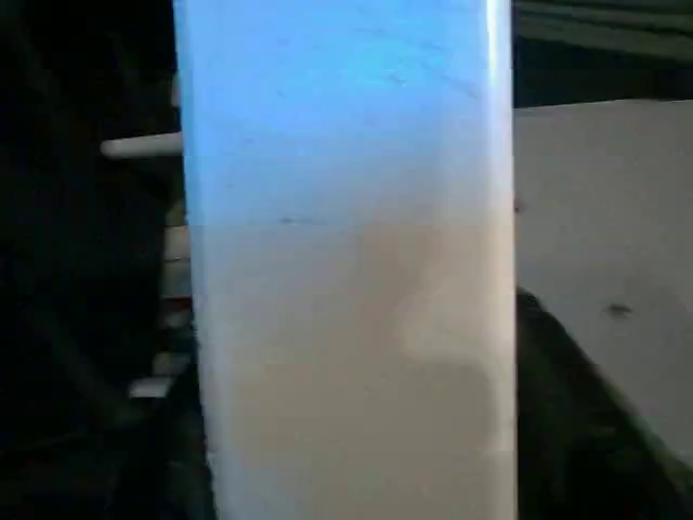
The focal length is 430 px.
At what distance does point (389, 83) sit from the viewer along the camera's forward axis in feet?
0.22

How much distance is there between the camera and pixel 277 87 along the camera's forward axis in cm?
6.7

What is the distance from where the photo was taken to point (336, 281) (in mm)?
71

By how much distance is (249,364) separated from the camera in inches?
2.84

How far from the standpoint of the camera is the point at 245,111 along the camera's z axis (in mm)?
68
